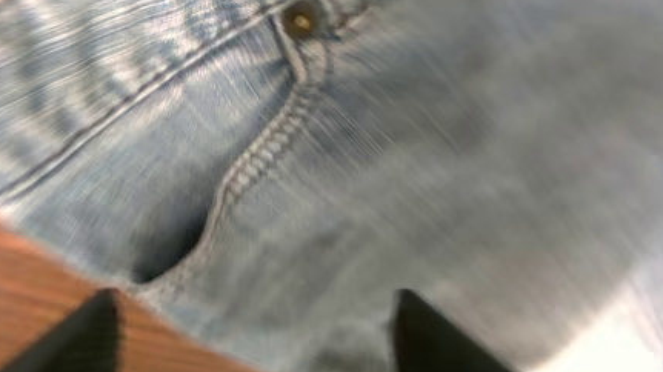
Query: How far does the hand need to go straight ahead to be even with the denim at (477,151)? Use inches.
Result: It's 3.1 inches.
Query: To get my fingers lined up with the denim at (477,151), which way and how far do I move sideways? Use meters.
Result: Roughly 0.073 meters right for the denim at (477,151).
